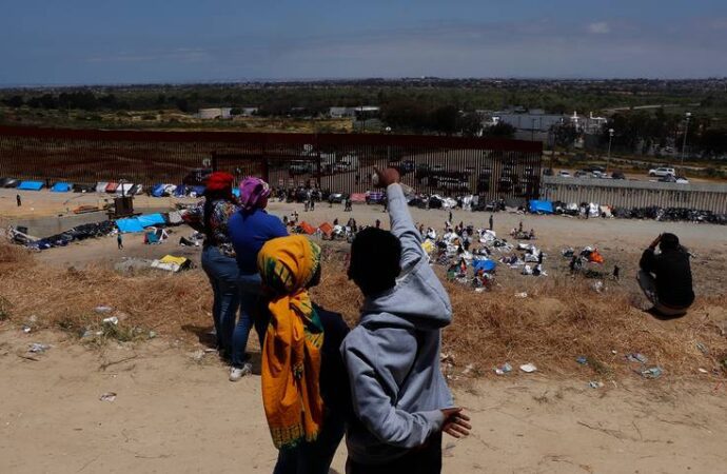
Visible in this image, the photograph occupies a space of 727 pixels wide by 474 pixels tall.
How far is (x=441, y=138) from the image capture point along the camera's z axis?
2344cm

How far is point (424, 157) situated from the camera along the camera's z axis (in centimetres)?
2386

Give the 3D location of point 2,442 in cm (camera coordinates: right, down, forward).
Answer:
(-216, 123, 388)

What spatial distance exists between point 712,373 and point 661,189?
2057 centimetres

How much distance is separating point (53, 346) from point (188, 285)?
1.51m

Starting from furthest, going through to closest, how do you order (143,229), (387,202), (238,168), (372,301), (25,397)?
(238,168) → (143,229) → (25,397) → (387,202) → (372,301)

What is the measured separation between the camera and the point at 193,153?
82.2 ft

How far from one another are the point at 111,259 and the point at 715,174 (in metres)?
46.5

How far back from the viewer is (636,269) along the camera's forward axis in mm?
14492

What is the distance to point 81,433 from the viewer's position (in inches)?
157

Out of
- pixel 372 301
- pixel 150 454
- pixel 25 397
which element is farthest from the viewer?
pixel 25 397

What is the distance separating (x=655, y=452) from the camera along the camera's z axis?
3.83m

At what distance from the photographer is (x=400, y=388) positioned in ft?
6.91

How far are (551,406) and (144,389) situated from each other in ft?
9.25

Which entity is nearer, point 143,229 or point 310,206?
point 143,229

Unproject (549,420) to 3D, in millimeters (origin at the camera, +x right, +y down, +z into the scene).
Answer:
(1199, 1186, 4176)

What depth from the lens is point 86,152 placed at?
25938 mm

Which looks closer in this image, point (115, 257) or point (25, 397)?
point (25, 397)

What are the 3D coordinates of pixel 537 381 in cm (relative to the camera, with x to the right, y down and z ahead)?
(127, 105, 470)

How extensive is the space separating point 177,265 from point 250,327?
22.4ft

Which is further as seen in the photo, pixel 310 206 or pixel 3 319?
pixel 310 206

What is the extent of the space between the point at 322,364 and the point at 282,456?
0.63 m

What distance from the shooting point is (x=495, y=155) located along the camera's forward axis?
2306 cm
